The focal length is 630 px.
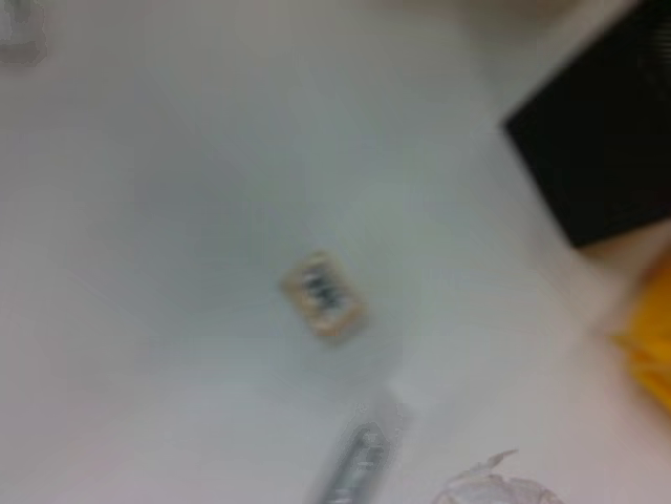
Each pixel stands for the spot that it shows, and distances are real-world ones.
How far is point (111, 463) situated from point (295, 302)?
0.328 feet

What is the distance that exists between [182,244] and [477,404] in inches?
5.84

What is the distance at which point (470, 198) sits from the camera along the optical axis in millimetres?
297

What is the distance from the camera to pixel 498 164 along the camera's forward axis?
0.986 ft

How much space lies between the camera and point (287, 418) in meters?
0.274

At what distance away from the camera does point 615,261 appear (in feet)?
0.978

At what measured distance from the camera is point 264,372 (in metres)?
0.276

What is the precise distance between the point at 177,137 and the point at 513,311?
0.563 ft

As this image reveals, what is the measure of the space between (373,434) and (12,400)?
0.152 meters

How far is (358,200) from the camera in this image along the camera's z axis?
0.957 ft

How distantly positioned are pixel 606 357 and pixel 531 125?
11.1cm

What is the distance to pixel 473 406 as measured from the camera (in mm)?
282

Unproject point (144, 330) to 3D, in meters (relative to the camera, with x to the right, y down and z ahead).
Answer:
(-0.085, 0.033, 0.274)

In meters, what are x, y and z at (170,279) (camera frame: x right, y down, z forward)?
(-0.075, 0.011, 0.278)

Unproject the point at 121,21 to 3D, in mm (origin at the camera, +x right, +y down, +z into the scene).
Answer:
(-101, -106, 293)

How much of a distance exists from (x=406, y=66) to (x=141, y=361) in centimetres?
18.1

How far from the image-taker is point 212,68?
294 millimetres

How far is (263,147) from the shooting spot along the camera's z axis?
0.291 meters
